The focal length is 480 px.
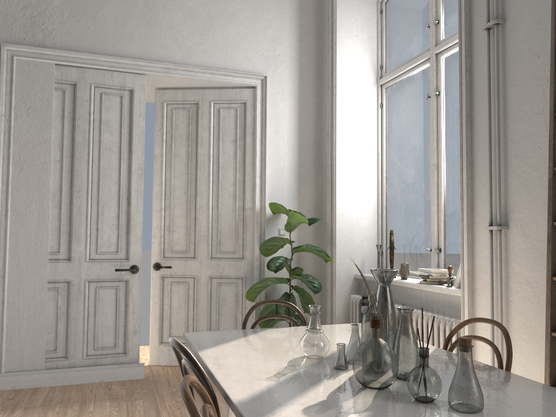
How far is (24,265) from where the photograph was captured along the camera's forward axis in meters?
4.12

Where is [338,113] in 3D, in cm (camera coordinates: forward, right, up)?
(475, 60, 98)

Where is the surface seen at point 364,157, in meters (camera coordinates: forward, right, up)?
(4.82, 0.86, 0.55)

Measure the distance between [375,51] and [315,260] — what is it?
223cm

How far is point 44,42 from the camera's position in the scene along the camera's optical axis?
426cm

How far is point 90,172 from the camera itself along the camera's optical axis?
14.3 ft

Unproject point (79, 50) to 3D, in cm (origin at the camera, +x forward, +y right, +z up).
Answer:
(435, -180, 147)

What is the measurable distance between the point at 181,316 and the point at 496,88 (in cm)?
353

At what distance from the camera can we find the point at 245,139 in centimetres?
488

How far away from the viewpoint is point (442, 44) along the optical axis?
3935 mm

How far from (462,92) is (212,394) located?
239 cm

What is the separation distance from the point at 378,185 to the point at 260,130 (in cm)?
132

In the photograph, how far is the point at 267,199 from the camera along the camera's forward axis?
4.86 m

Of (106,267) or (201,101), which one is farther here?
(201,101)

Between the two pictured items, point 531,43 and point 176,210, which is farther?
point 176,210

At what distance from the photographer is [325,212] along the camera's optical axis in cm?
492

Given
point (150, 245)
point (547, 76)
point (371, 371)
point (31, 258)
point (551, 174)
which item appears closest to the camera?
point (371, 371)

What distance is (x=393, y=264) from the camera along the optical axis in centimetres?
462

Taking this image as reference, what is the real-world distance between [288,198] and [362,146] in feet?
2.99

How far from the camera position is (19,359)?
13.4 ft

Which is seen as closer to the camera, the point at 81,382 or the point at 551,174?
the point at 551,174

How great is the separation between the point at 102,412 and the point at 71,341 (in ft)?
3.09

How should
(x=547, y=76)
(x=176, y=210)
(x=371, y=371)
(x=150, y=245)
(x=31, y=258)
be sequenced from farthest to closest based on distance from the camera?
1. (x=150, y=245)
2. (x=176, y=210)
3. (x=31, y=258)
4. (x=547, y=76)
5. (x=371, y=371)
